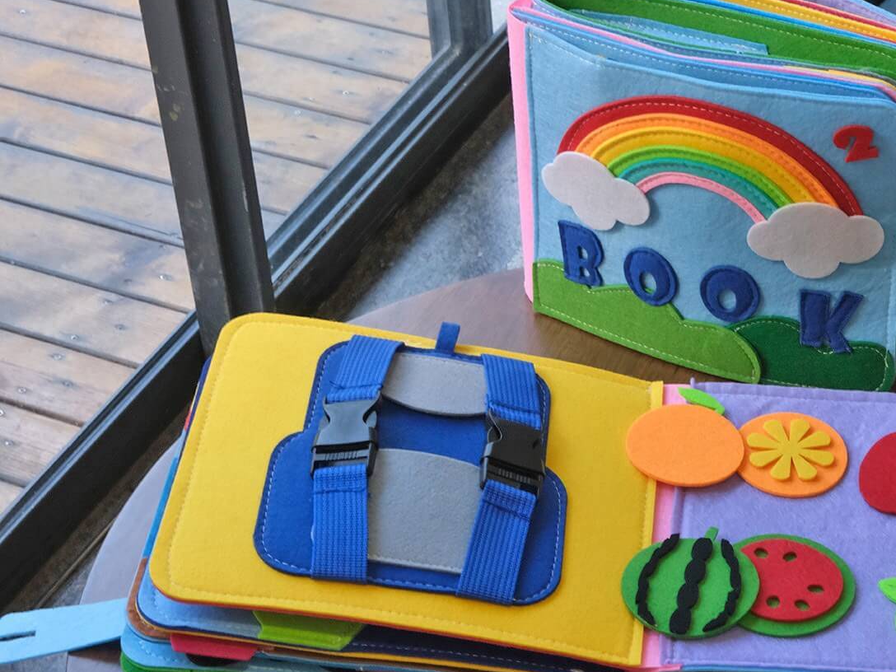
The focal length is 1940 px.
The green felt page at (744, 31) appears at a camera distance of 37.1 inches.
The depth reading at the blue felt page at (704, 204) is 37.1 inches.
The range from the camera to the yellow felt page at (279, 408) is 34.7 inches.
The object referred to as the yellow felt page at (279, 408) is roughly 8.3 inches long.
